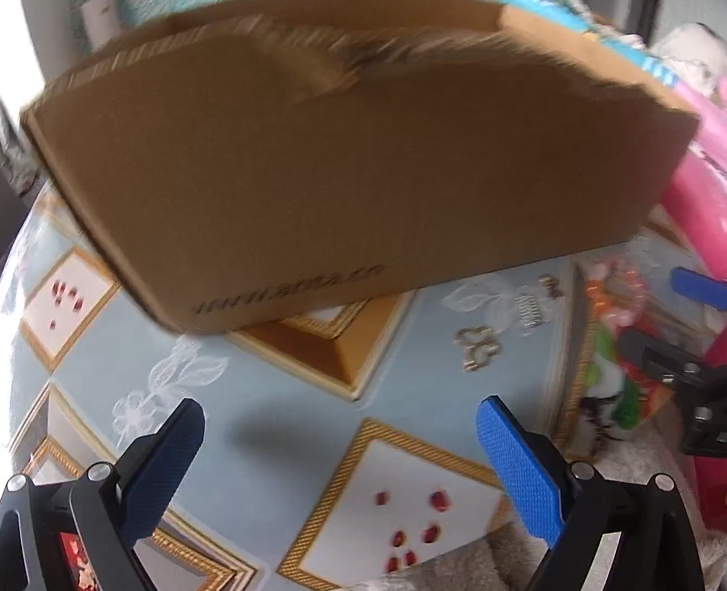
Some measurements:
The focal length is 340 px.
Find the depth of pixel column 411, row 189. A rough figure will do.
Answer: Approximately 0.10 m.
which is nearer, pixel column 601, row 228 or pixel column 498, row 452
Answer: Pixel column 498, row 452.
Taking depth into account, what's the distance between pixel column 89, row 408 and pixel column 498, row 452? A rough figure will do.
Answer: Approximately 0.17 m.
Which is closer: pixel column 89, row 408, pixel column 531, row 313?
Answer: Pixel column 89, row 408.
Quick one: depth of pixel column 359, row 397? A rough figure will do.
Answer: Approximately 0.13 m.
